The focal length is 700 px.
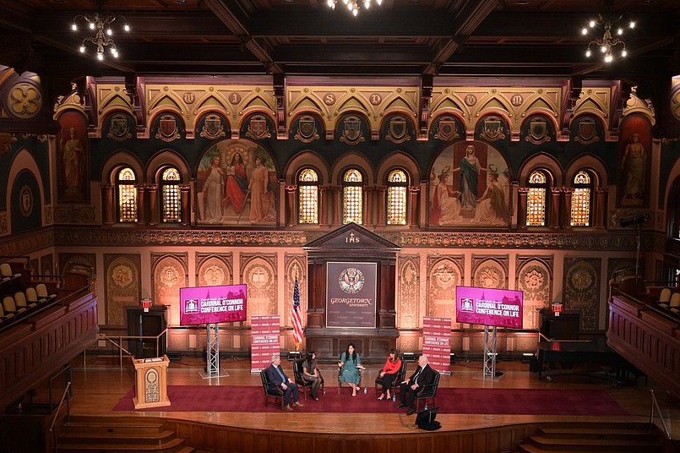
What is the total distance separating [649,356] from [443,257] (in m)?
7.57

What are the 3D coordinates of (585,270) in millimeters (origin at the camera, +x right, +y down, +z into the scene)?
(7695, 1389, 21920)

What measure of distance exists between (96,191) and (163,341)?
5116mm

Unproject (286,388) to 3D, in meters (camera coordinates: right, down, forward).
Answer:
(-1.33, 4.06, 17.62)

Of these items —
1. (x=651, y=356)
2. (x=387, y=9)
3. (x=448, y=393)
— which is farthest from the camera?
(x=448, y=393)

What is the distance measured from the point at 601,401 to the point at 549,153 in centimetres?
765

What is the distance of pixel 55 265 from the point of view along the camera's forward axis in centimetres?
2224

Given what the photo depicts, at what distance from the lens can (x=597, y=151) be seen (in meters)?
21.7

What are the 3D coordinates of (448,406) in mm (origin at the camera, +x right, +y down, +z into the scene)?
(2779, 4577, 17871)

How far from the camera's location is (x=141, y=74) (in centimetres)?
1934

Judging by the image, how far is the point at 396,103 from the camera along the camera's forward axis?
71.0 feet

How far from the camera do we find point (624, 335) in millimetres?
17468

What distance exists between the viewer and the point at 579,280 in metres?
22.0

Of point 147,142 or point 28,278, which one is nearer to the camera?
point 28,278

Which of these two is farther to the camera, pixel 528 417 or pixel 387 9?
pixel 528 417

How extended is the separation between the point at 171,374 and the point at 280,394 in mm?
4359

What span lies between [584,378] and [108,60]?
15.6 meters

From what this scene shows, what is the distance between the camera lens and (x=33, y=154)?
21080 millimetres

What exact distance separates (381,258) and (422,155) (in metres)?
3.50

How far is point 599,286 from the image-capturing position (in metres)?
21.9

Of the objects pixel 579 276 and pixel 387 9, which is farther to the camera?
pixel 579 276

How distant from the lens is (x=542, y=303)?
22099mm

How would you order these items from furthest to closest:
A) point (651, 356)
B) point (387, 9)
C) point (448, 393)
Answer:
point (448, 393) > point (651, 356) > point (387, 9)
